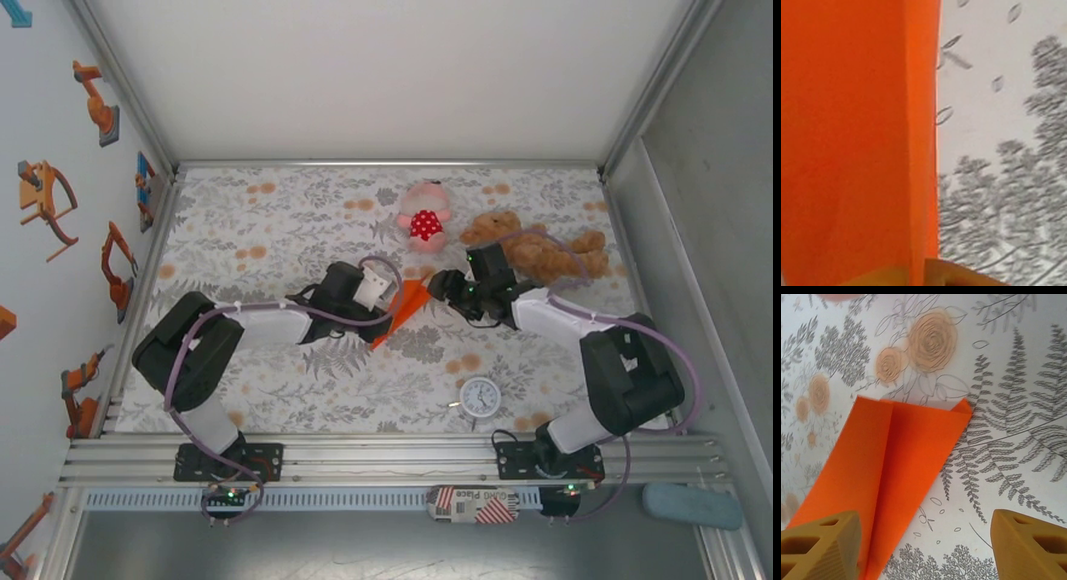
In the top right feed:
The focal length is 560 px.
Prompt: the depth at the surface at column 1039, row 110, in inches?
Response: 5.9 inches.

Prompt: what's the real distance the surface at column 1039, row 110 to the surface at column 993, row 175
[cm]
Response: 2.3 centimeters.

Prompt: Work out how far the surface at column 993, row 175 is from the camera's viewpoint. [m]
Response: 0.143 meters.

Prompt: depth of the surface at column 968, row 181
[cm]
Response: 14.0 centimeters.

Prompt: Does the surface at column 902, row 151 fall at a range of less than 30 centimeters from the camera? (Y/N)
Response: Y.

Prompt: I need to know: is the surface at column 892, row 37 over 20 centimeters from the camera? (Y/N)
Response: N.

